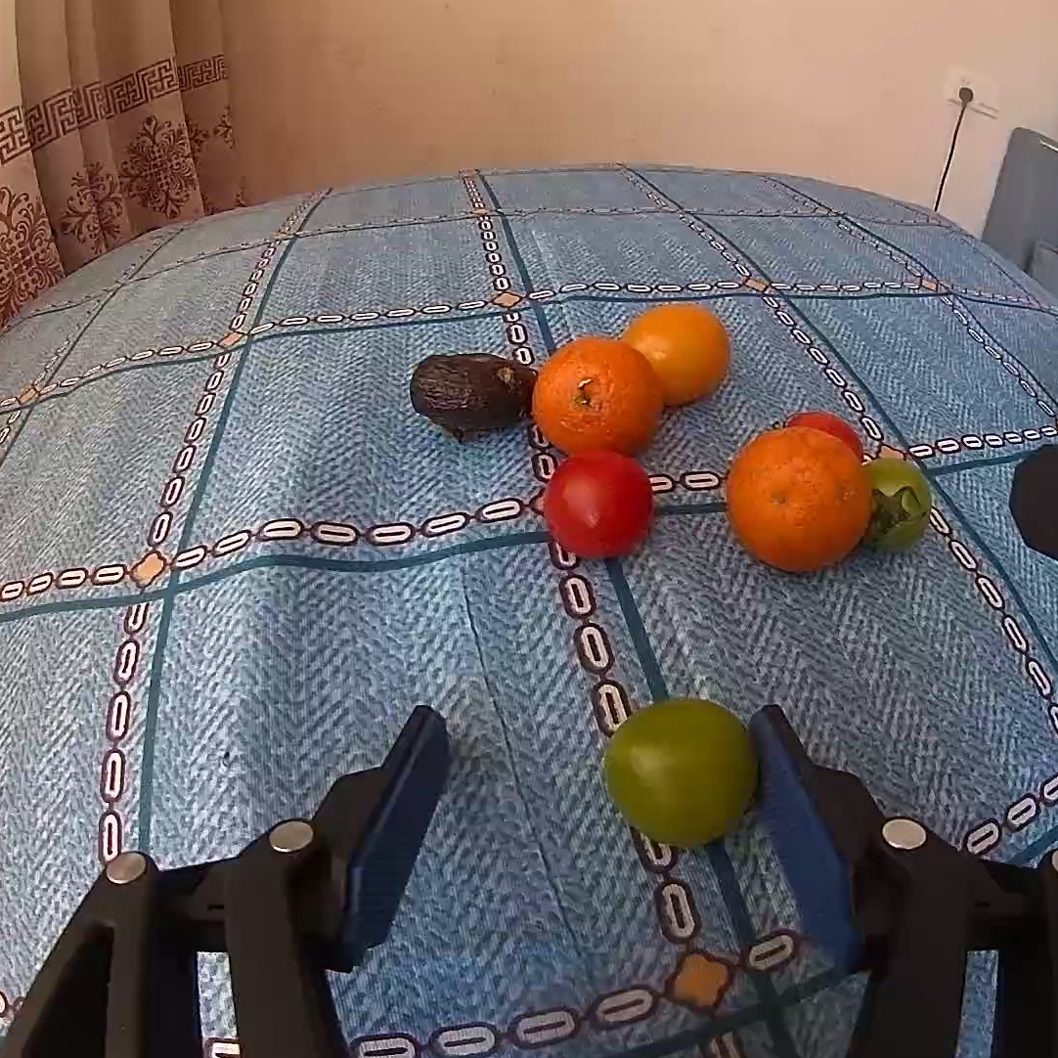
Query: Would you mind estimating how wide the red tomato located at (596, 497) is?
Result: about 2.8 cm
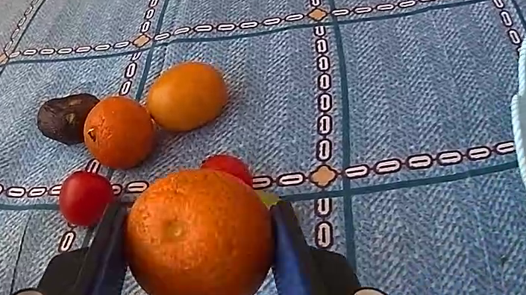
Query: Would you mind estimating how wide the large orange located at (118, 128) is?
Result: about 3.6 cm
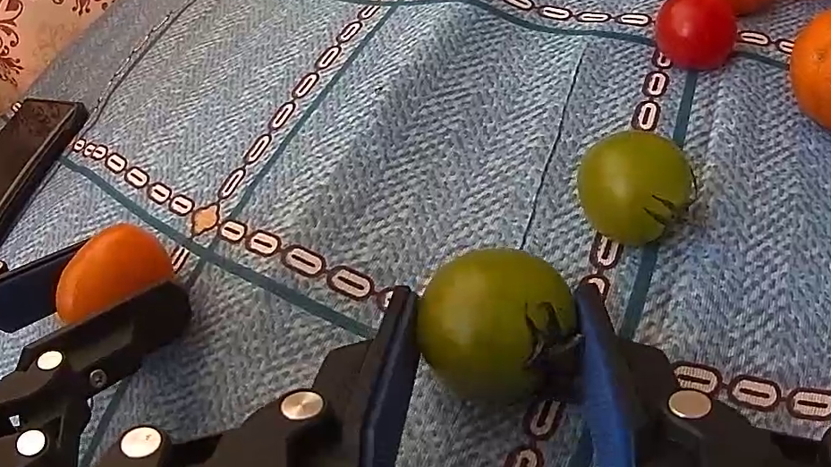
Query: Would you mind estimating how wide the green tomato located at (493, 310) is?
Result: about 2.9 cm
